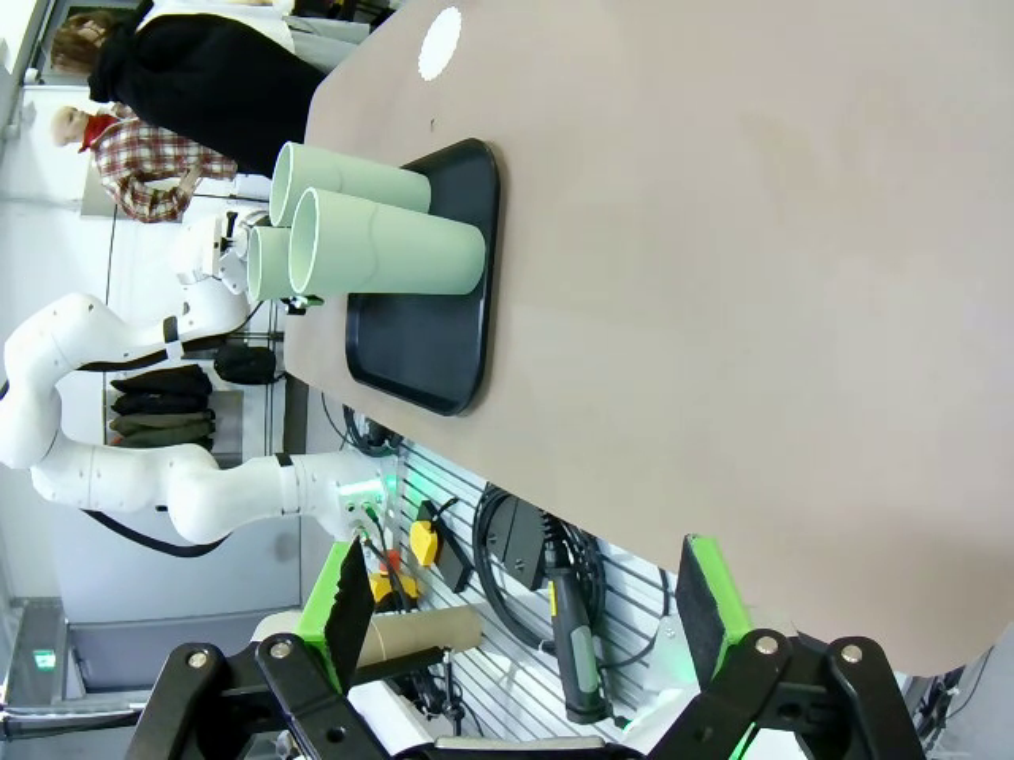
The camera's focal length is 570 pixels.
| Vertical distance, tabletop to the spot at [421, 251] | 2.7 inches |
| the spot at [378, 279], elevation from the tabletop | 4.0 inches |
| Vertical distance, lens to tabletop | 11.1 inches |
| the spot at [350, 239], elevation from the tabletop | 5.3 inches |
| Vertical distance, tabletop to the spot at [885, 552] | 0.0 inches |
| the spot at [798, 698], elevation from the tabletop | 7.3 inches |
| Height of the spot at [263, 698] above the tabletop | 10.5 inches |
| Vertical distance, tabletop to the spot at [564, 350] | 0.0 inches |
